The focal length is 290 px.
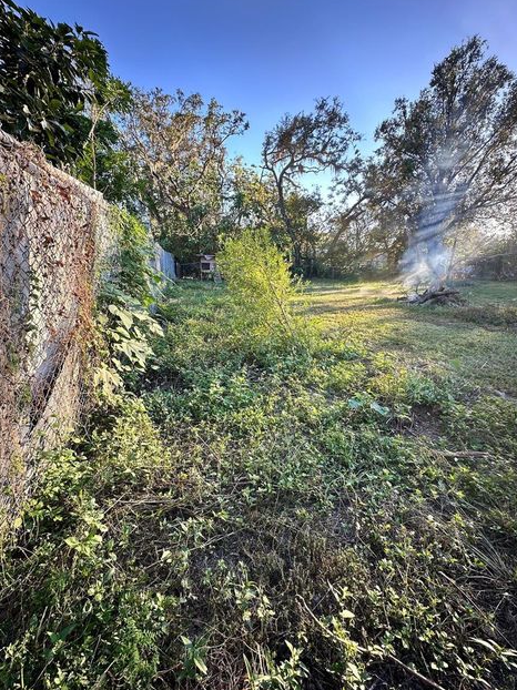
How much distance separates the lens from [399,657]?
96 centimetres

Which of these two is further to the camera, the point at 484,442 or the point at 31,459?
the point at 484,442

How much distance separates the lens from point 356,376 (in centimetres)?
289

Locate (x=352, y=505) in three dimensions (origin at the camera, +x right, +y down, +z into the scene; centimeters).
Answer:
(49, 83, 149)

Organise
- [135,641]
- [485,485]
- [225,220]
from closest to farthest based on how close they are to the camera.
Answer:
[135,641] < [485,485] < [225,220]

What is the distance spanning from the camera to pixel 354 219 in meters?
16.9

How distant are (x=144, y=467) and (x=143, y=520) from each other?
11.8 inches

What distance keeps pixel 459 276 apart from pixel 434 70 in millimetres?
8499

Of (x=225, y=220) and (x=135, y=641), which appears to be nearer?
(x=135, y=641)

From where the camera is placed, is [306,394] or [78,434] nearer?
[78,434]

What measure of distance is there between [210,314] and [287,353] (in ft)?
7.29

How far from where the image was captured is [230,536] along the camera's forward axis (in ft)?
4.35

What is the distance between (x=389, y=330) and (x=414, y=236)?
959 cm

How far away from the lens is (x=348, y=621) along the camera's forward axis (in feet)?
3.34

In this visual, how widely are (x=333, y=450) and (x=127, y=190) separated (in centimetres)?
547

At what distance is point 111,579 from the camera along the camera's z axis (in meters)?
1.08

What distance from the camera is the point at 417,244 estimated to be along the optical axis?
12028 millimetres

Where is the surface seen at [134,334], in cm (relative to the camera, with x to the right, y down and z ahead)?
(-104, -9, 241)

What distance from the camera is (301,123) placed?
45.8ft

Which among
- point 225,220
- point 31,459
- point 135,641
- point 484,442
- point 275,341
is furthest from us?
point 225,220

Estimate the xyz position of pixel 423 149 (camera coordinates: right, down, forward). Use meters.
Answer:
(6.16, -7.32, 10.60)

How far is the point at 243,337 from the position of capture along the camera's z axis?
364 centimetres

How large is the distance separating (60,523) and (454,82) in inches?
591
